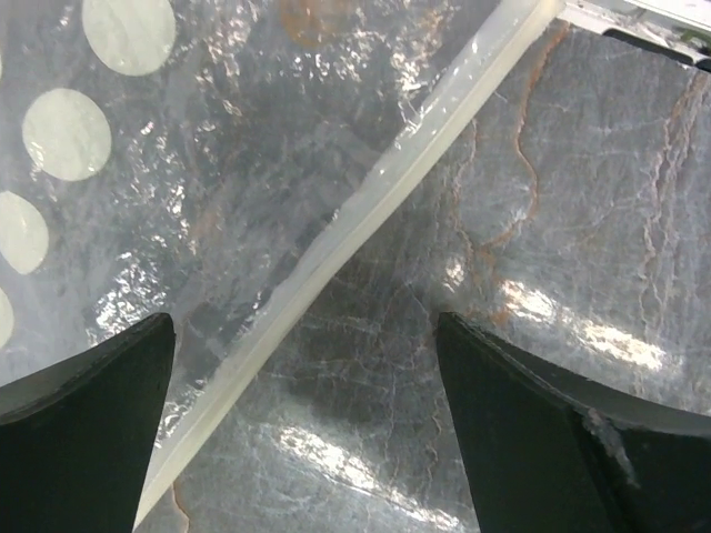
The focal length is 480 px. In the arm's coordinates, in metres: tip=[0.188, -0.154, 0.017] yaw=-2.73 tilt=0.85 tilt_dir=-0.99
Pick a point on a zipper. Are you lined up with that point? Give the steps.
Zipper: at (376, 189)
Spot straight below the gripper: (311, 315)
Gap right in the picture ≈ 0.021 m
Gap up in the picture ≈ 0.042 m
Picture right, in the arm's axes = (cos(yaw), sin(yaw)) = (cos(-2.73), sin(-2.73)) = (-0.916, -0.400)
Picture up, in the arm's axes = (-sin(yaw), cos(yaw)) = (0.400, -0.916)
Move = gap right · picture right + gap up · picture up = 0.021 · (-0.916, -0.400) + 0.042 · (0.400, -0.916) = (-0.002, -0.047) m
Goal = tip + move = (0.188, -0.154) + (-0.002, -0.047) = (0.186, -0.201) m
Length of the move = √((-0.002)² + (-0.047)²) = 0.047 m
Lined up (within 0.02 m)? 0.047 ≥ 0.02, so no
